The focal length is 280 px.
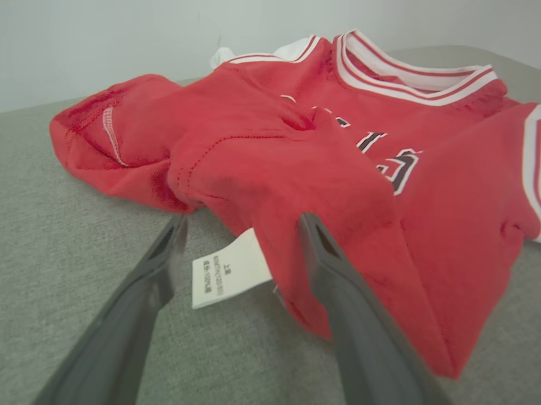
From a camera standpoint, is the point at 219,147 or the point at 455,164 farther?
the point at 455,164

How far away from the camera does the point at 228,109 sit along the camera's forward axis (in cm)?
15.9

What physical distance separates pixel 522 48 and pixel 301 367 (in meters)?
1.250

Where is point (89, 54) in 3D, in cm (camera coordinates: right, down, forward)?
(-27.2, -22.6, 38.6)

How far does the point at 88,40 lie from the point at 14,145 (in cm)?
27.0

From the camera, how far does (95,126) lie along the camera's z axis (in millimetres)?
175

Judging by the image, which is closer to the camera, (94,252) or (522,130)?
(94,252)

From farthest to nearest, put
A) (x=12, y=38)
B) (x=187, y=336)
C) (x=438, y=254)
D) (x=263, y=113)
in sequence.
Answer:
(x=12, y=38), (x=263, y=113), (x=438, y=254), (x=187, y=336)

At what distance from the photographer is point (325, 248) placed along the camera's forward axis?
0.091 meters

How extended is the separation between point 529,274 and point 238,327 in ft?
0.563

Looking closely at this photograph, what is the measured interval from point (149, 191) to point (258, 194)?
2.65 inches

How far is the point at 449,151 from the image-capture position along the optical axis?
0.195 meters

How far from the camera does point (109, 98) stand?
7.09 inches

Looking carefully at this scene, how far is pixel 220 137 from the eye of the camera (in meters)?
0.134

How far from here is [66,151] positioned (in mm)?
160

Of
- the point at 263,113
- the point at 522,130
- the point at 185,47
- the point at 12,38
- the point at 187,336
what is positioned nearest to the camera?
the point at 187,336

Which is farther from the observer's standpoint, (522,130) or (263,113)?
(522,130)

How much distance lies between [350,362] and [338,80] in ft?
0.957

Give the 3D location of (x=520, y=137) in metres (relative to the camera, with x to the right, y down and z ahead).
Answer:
(0.193, -0.050, 0.224)

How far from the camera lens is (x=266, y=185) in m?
0.117

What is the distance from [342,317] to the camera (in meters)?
0.070

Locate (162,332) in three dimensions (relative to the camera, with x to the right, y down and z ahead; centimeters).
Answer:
(-4.8, 5.8, 11.3)

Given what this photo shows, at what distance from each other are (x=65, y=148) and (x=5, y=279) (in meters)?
0.085
